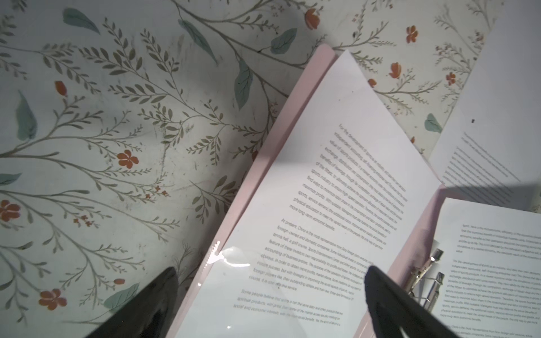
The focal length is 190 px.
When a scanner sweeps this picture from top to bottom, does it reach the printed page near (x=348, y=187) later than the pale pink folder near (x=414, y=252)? No
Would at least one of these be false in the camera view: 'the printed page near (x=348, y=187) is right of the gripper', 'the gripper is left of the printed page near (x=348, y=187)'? No
